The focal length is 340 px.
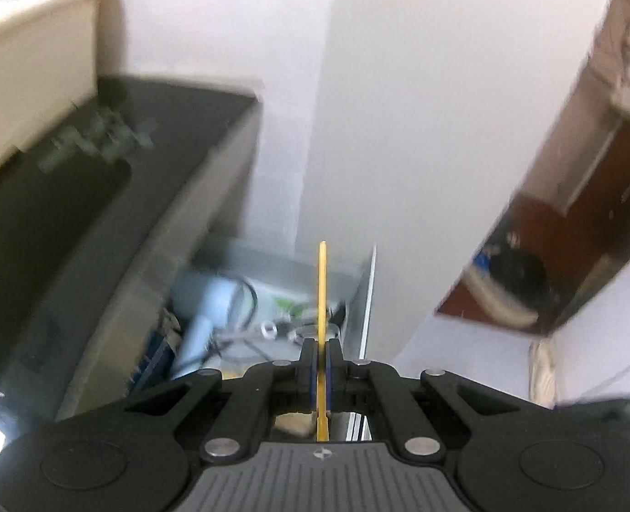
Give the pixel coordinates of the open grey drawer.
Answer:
(366, 310)

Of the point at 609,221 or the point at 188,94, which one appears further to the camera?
the point at 609,221

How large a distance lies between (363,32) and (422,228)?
276 millimetres

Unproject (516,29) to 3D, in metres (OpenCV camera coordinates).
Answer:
(0.199, -0.232, 0.240)

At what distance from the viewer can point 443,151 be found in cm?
37.1

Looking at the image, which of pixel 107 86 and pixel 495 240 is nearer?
pixel 107 86

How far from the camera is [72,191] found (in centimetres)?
21.6

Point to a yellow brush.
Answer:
[322,296]

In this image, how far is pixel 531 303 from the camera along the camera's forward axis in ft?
3.563

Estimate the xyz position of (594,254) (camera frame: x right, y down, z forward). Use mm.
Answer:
(1522, -26, 1396)

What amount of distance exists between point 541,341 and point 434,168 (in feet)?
3.408

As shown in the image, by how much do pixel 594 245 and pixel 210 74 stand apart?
199.8 centimetres

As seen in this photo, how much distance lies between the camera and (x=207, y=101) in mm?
332

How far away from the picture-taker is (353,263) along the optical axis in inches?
21.47

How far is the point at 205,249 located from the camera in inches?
20.26

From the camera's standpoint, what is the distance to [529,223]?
1.502 meters

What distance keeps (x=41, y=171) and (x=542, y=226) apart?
1.938 meters

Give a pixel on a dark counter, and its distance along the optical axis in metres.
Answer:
(95, 232), 0.198 metres

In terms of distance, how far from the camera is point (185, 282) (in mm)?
457

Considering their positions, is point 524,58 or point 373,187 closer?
point 524,58
